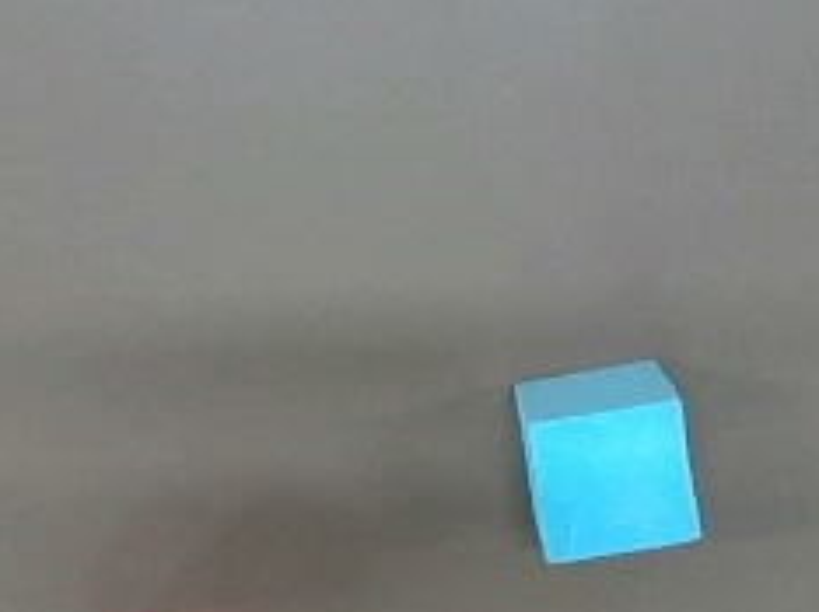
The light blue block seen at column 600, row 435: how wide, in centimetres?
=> 6.2 centimetres.
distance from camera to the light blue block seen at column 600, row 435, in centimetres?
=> 52.9 centimetres.
